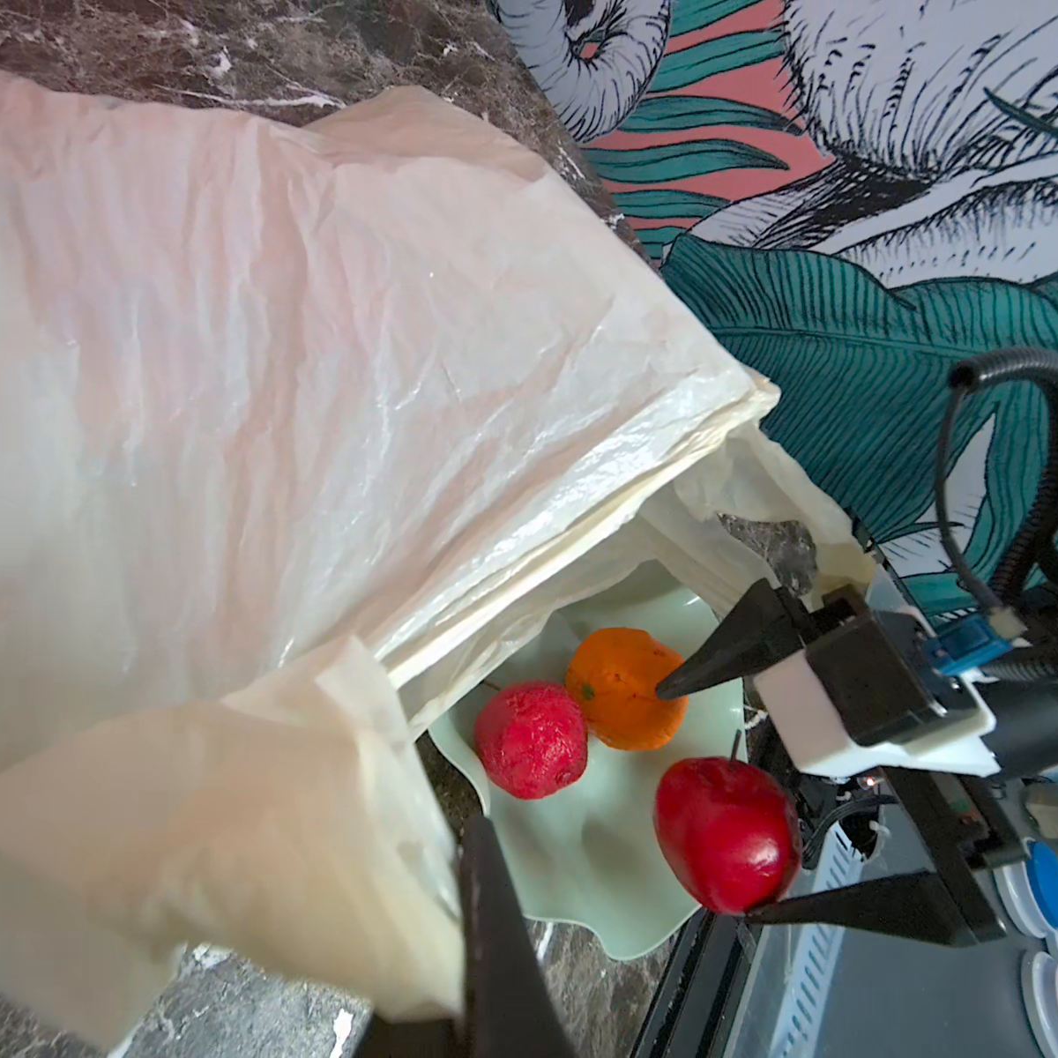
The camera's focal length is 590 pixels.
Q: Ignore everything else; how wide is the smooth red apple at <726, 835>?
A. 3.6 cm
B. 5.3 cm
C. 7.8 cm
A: B.
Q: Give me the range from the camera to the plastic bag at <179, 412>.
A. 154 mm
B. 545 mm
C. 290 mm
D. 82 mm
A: A.
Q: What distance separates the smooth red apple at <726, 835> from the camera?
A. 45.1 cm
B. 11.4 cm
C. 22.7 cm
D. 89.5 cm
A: C.
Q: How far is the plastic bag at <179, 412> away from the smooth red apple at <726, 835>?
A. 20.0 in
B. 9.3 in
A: B.
